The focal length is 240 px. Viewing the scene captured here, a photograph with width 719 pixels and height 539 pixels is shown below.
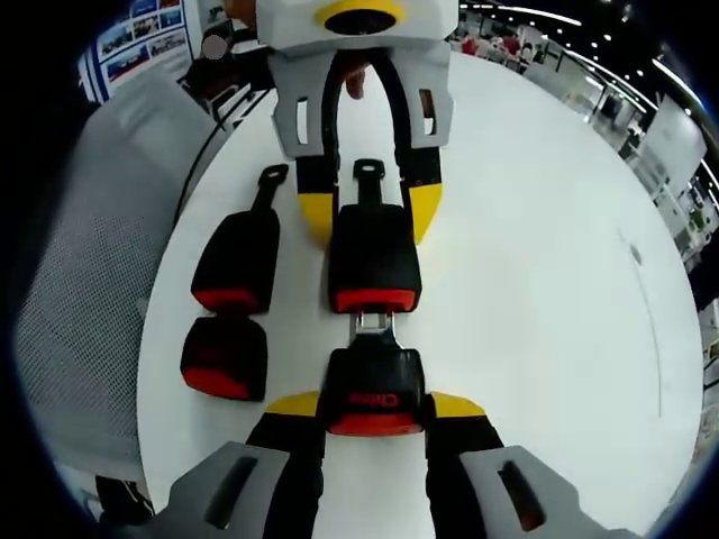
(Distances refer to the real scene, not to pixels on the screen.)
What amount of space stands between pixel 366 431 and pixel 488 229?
7.29 inches

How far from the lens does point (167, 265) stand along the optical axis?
0.17 m

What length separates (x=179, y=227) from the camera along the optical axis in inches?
7.42

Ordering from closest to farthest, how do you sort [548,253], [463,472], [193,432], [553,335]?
1. [463,472]
2. [193,432]
3. [553,335]
4. [548,253]

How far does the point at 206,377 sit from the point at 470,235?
219 millimetres

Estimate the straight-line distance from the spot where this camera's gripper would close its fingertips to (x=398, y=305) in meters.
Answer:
0.05

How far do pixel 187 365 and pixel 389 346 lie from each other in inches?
4.78

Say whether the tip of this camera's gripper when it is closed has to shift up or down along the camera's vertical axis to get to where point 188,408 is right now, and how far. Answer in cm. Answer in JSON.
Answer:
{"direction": "down", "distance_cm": 3.3}

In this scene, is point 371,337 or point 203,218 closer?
point 371,337

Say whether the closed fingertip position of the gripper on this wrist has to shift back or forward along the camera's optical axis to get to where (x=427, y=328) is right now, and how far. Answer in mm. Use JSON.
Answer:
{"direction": "forward", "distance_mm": 25}

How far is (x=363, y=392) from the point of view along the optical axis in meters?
0.11

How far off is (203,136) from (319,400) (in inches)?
13.97

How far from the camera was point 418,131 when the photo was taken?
0.12m

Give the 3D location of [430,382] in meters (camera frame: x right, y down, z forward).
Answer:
(0.040, 0.065, 0.135)

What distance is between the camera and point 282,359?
0.455 feet

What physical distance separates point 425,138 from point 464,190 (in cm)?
11.0

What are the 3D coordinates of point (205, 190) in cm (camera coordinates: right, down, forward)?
(-18.5, -10.0, 21.3)

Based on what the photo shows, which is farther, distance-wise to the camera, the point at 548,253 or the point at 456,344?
the point at 548,253

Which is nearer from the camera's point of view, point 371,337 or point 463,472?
point 463,472

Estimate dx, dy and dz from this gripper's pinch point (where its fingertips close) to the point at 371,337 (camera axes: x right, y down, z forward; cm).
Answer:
(-0.2, -2.7, 0.9)

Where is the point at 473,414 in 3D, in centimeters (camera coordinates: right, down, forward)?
(4.4, 5.7, 8.0)

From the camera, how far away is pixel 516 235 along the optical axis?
0.19 metres

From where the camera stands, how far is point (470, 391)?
131 mm

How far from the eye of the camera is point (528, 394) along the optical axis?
12.7cm

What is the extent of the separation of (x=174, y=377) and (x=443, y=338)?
0.20 m

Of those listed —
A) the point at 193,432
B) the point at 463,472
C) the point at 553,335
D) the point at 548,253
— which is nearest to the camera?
the point at 463,472

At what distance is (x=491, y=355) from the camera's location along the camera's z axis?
14.2 cm
